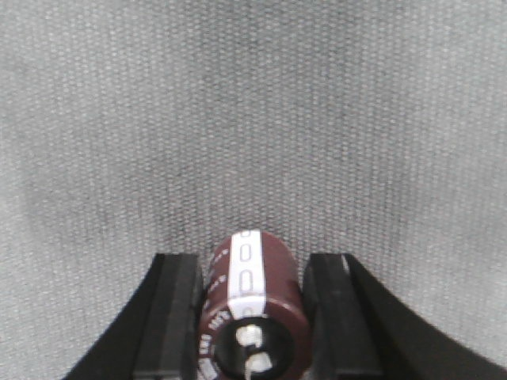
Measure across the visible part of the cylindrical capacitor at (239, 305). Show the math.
True size ≈ 2.3 cm
Opposite edges: (203, 305), (302, 305)
Size in pixels = 302 − 203 = 99 px
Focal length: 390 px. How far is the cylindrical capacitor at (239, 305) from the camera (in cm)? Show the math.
Depth = focal length × true size ÷ size in pixels = 390 × 2.3 ÷ 99 = 9.1 cm
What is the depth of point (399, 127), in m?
0.118
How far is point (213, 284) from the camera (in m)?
0.099
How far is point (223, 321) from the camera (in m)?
0.088
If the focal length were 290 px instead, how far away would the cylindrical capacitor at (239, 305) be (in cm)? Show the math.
Depth = focal length × true size ÷ size in pixels = 290 × 2.3 ÷ 99 = 6.7 cm
